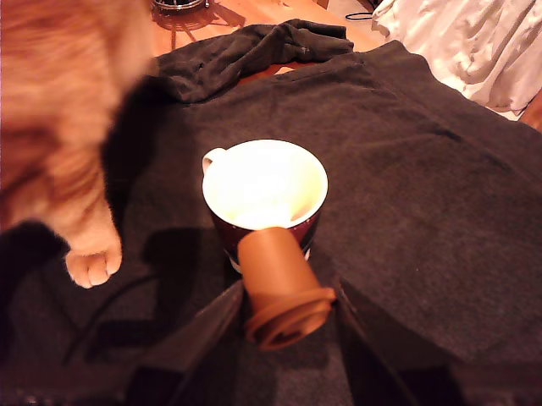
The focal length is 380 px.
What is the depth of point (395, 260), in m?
0.299
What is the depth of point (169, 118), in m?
0.405
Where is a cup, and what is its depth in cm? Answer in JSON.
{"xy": [262, 183], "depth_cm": 29.2}
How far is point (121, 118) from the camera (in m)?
0.404
